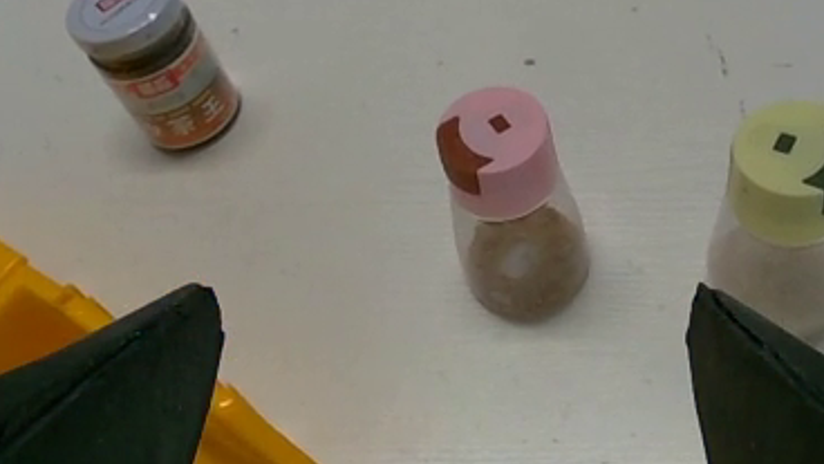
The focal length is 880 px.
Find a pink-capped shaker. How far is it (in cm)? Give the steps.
Position in the image: (520, 234)
Opposite edges: (452, 218), (567, 189)
Size in pixels = √((567 - 452)² + (218 - 189)²) = 119 px
True size ≈ 5.3 cm
Depth = focal length · true size / size in pixels = 880 · 5.3 / 119 = 39.2 cm
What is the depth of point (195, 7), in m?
0.611
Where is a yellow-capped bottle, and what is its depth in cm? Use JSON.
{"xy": [780, 254], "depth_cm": 34.7}
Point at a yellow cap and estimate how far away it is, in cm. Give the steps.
Position in the image: (793, 153)
Opposite edges: (778, 243), (806, 103)
Size in pixels = √((806 - 778)² + (243 - 103)²) = 143 px
True size ≈ 5.5 cm
Depth = focal length · true size / size in pixels = 880 · 5.5 / 143 = 33.8 cm
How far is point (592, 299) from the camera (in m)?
0.427
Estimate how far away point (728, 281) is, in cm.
38.5
